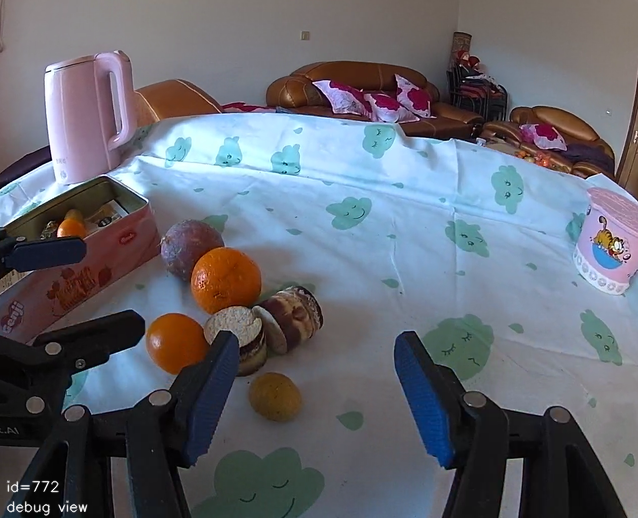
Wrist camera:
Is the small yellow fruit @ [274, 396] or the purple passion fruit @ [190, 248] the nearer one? the small yellow fruit
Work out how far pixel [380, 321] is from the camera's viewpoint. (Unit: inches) 8.1 inches
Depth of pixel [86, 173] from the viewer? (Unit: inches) 15.9 inches
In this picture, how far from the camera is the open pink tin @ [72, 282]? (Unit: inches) 7.5 inches
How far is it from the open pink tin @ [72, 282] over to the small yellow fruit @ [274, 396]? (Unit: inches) 7.4 inches
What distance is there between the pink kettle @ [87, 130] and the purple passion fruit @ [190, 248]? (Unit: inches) 15.5 inches
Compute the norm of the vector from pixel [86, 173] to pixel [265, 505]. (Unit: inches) 21.2 inches
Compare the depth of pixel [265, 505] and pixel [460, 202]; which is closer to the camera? pixel [265, 505]
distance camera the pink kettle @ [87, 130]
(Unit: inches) 14.7 inches
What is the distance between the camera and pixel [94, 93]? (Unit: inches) 13.8 inches
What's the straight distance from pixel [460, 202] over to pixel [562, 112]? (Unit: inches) 146.7 inches
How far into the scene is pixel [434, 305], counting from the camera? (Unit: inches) 8.5 inches
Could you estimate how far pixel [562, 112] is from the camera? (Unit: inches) 96.0 inches
